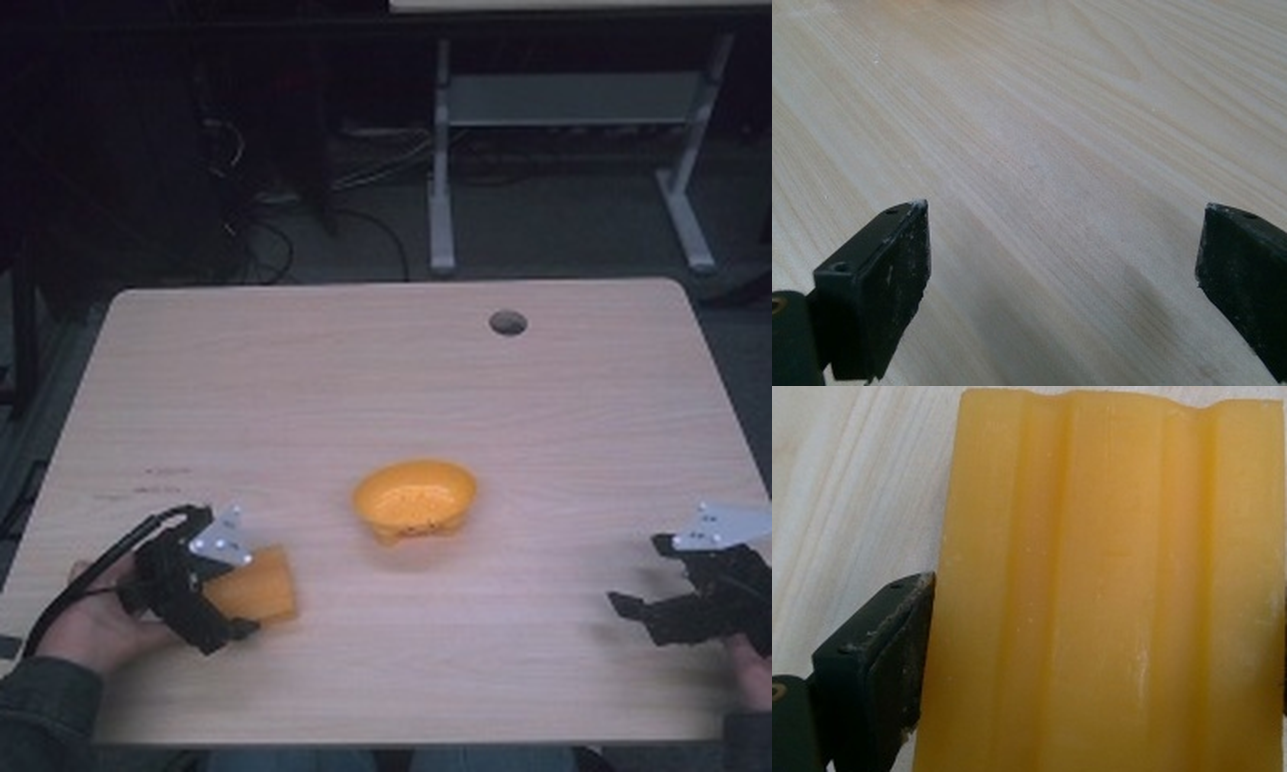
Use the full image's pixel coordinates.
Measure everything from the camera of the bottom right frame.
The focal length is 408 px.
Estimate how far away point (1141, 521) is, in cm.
7.7
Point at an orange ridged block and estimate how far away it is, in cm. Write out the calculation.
Pixel: (1111, 600)
Opposite edges: (937, 592), (1283, 597)
Span in pixels = √((1283 - 937)² + (597 - 592)²) = 346 px
Actual span ≈ 6.6 cm
Distance = focal length · actual span / span in pixels = 408 · 6.6 / 346 = 7.8 cm
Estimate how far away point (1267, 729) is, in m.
0.073
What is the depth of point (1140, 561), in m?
0.076
